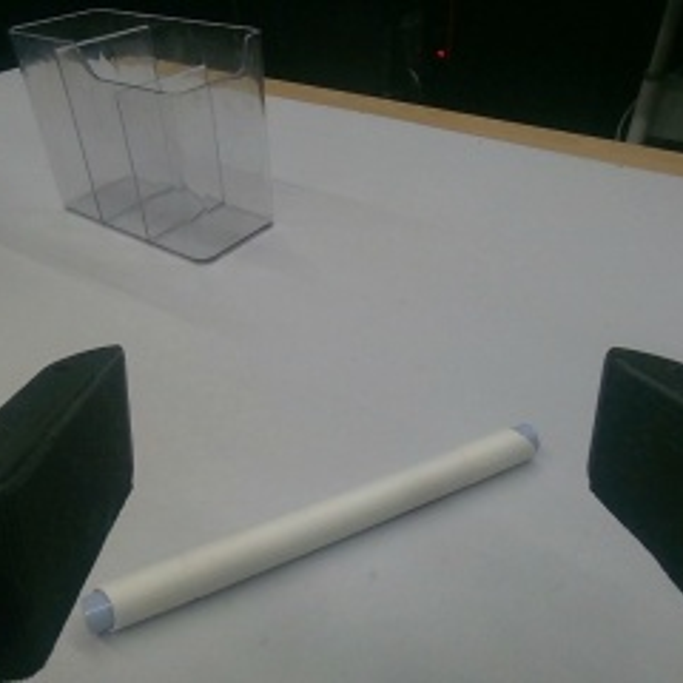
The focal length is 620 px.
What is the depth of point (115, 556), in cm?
18.3
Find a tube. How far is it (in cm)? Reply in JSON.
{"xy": [311, 527], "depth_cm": 17.8}
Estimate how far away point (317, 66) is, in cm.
164.8
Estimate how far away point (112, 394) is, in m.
0.088
